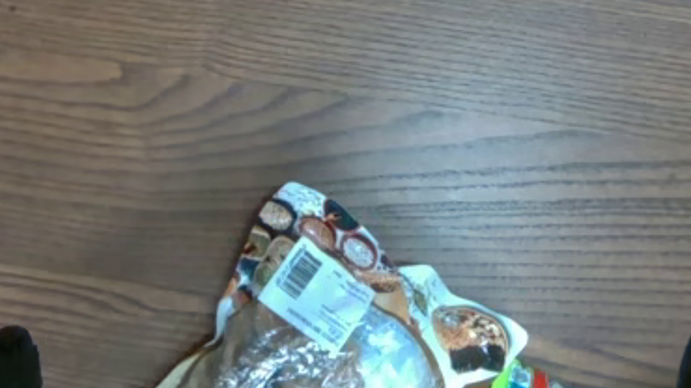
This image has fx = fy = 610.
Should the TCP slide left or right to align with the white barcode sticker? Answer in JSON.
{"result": "left"}

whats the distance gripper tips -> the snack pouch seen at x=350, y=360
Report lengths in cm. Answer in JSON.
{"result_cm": 22}

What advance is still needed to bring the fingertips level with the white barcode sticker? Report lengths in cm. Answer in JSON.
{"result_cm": 17}

